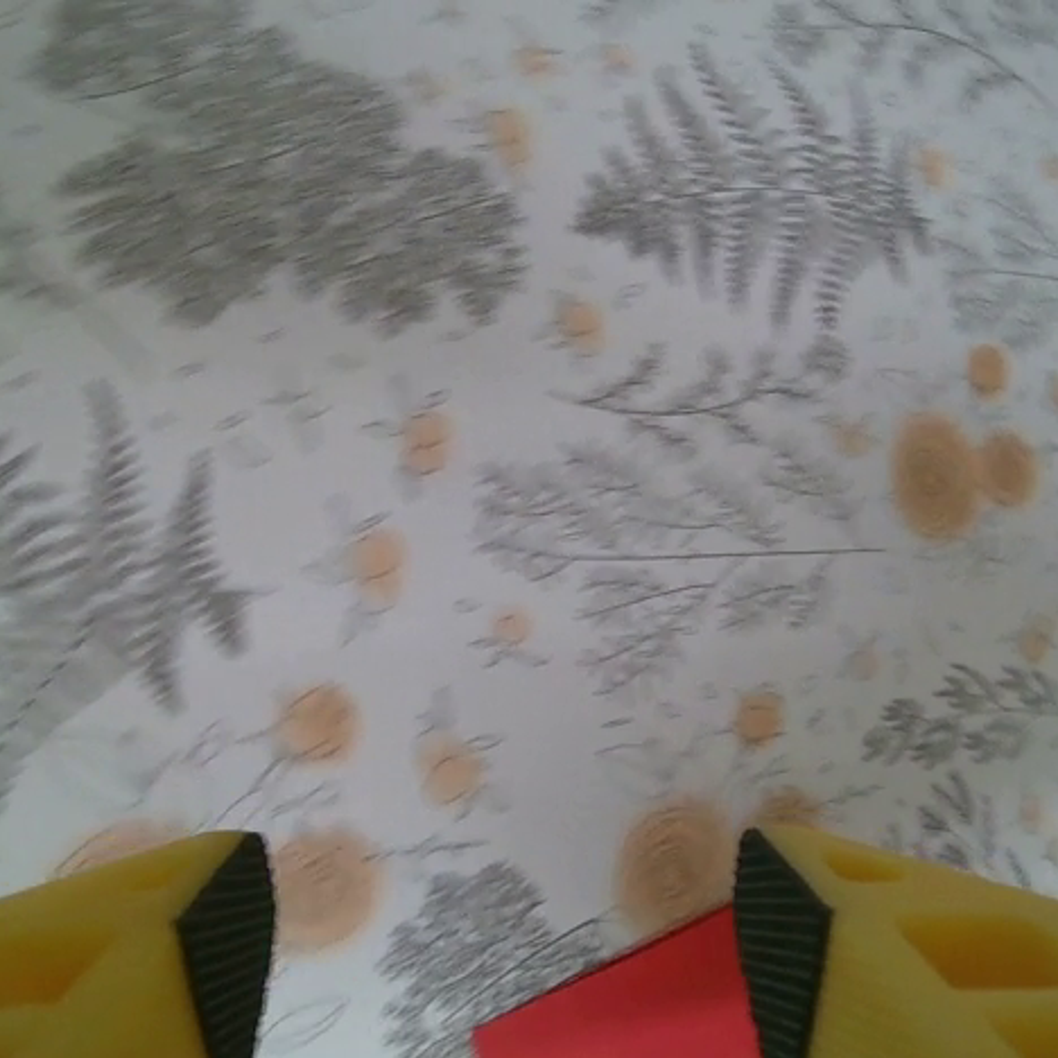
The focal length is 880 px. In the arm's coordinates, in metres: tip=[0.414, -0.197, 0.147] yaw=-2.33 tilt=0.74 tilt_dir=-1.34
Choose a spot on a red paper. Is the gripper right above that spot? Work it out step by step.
Red paper: at (663, 1016)
Spot straight below the gripper: (258, 763)
Offset right in the picture ≈ 0.115 m
Offset up in the picture ≈ -0.077 m
Picture right, in the arm's axes = (cos(yaw), sin(yaw)) = (cos(-2.33), sin(-2.33)) = (-0.688, -0.725)
Picture up, in the arm's axes = (-sin(yaw), cos(yaw)) = (0.725, -0.688)
Move = offset right × picture right + offset up × picture up = 0.115 × (-0.688, -0.725) + (-0.077) × (0.725, -0.688) = (-0.135, -0.030) m
Target = tip + move = (0.414, -0.197) + (-0.135, -0.030) = (0.279, -0.227) m
Distance to move = √((-0.135)² + (-0.030)²) = 0.138 m
Lined up (within 0.02 m)? 0.138 ≥ 0.02, so no
